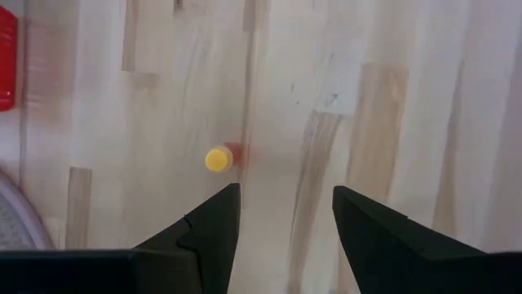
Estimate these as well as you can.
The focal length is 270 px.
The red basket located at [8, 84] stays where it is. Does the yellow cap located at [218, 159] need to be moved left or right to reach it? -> left
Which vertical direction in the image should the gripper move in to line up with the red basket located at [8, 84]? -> up
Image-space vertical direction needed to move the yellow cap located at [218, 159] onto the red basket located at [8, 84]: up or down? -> up
